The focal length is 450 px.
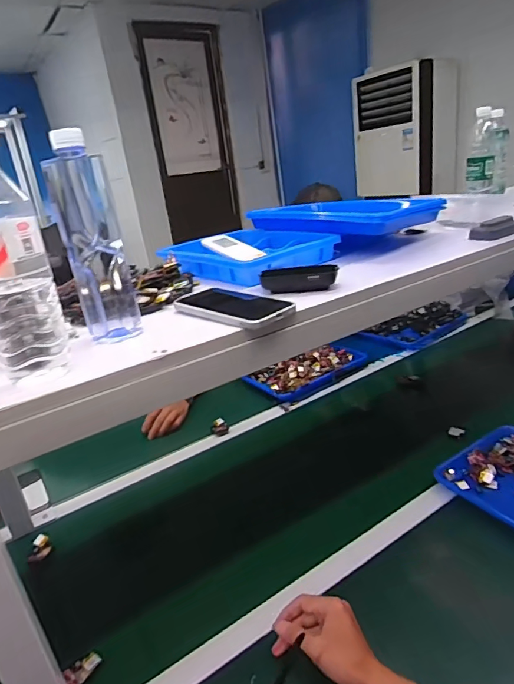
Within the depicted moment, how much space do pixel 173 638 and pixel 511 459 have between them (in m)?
0.655

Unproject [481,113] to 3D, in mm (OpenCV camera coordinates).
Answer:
(537, -547, 1075)

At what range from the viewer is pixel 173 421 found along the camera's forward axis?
1078 millimetres

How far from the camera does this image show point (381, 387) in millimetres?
1522

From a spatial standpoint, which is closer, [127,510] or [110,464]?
[110,464]

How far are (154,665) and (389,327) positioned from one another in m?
1.154

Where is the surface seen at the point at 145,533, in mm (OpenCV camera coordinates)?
(-330, 568, 1333)

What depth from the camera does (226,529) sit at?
1.462 metres

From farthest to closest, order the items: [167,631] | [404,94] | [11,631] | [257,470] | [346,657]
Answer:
1. [404,94]
2. [257,470]
3. [167,631]
4. [346,657]
5. [11,631]

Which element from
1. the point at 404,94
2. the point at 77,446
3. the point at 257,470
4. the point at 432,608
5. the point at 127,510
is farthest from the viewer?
the point at 404,94

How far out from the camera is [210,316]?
0.545 meters

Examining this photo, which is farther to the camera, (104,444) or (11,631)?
(104,444)

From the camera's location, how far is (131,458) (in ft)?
3.528

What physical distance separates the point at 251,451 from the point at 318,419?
0.831ft

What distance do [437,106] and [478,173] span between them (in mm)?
1506

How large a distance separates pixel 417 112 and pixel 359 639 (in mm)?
2294

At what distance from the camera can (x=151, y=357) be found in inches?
18.49

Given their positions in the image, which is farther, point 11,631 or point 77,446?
point 77,446

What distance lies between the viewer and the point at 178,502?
1425mm

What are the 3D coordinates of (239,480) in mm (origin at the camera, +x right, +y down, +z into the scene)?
(-61, 466, 1514)

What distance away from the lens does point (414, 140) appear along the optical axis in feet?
7.398

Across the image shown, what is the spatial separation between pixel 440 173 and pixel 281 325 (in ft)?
7.342

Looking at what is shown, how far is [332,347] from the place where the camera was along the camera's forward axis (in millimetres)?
1343
